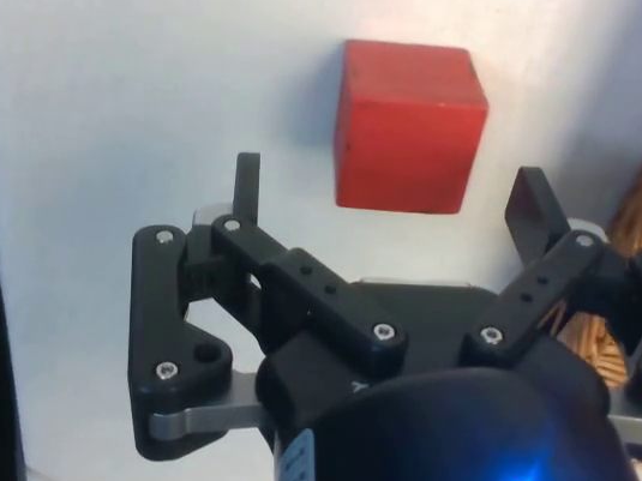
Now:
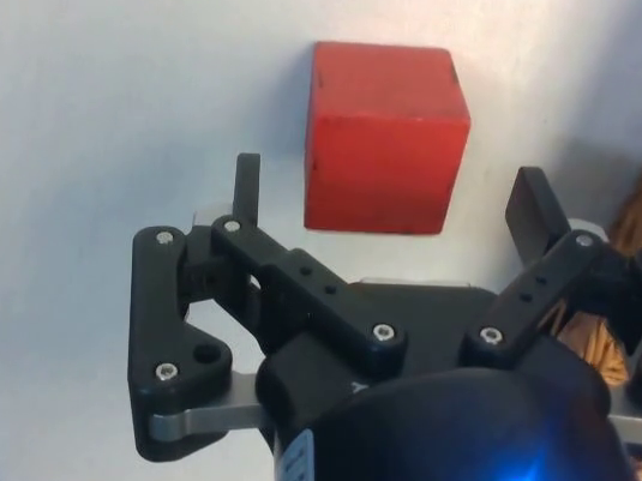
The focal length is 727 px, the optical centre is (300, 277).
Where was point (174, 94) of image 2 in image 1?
[217, 85]
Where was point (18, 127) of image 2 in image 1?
[73, 113]
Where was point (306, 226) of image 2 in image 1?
[337, 203]
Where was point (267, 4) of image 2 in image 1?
[305, 4]
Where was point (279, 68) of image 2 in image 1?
[313, 63]
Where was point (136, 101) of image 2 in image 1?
[182, 91]
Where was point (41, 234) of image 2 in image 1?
[85, 216]
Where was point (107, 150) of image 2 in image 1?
[152, 136]
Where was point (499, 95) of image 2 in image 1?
[512, 92]
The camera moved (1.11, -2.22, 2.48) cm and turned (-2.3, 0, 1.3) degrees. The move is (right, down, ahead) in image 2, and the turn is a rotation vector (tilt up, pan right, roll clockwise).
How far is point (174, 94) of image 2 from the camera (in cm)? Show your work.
Same point in image 1: (217, 85)
Lens distortion: small
With the camera's turn undone = (217, 85) rotated by (2.3, 0, -1.3) degrees = (211, 55)
Parallax in y = 55 - 94 = -39 px
Pixels from centre = 55 - 277 = -222 px
Depth = (focal length * move down - pixels from centre * move ahead) / parallax = (727 * (-2.22) - (-222) * 2.48) / (-39) = (-1613.94 - (-550.56)) / (-39) = -1063.38 / (-39) = 27.3 cm
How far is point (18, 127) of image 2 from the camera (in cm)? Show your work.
Same point in image 1: (73, 113)
Lens distortion: small
With the camera's turn undone = (73, 113) rotated by (2.3, 0, -1.3) degrees = (67, 87)
Parallax in x = 67 - 18 = 49 px
Pixels from centre = 67 - 300 = -233 px
Depth = (focal length * move right - pixels from centre * move ahead) / parallax = (727 * 1.11 - (-233) * 2.48) / 49 = (806.97 - (-577.84)) / 49 = 1384.81 / 49 = 28.3 cm
